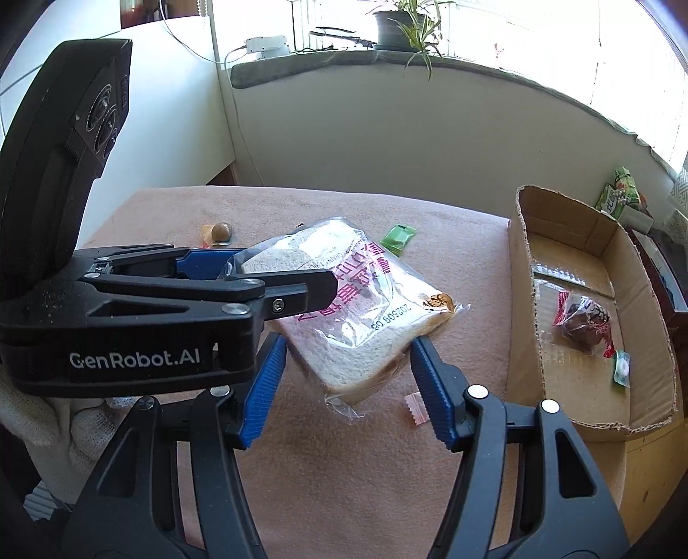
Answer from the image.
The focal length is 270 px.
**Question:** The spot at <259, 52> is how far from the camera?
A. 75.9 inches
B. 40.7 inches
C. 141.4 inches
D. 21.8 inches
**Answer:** D

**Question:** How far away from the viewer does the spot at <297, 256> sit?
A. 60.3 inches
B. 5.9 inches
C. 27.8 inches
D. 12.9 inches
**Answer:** B

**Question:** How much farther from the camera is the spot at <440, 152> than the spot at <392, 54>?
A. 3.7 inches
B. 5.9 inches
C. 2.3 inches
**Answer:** B

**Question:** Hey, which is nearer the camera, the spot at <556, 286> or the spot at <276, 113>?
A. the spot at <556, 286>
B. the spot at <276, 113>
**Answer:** A

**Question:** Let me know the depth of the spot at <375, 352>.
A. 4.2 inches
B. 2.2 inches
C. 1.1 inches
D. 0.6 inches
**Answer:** A

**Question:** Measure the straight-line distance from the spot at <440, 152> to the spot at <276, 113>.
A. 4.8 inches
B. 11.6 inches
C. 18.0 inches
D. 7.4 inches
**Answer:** C

